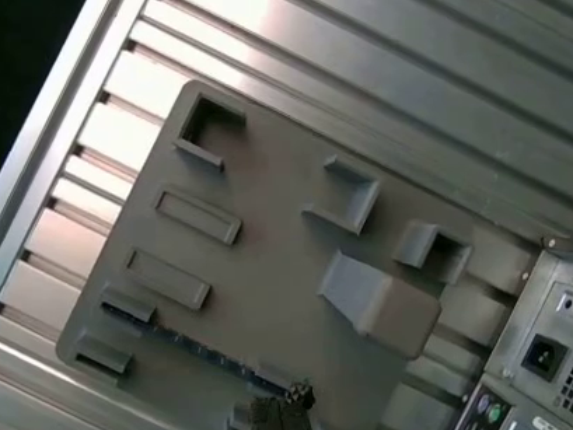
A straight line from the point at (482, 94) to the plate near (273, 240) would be 17 cm long.
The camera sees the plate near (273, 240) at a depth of 37 cm.
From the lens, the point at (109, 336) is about 36 cm away.
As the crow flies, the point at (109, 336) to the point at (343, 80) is 23 cm.
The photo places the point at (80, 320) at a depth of 36 cm.
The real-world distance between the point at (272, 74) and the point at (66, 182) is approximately 16 cm.
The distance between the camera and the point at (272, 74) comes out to 37 cm.
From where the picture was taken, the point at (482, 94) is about 39 cm away.
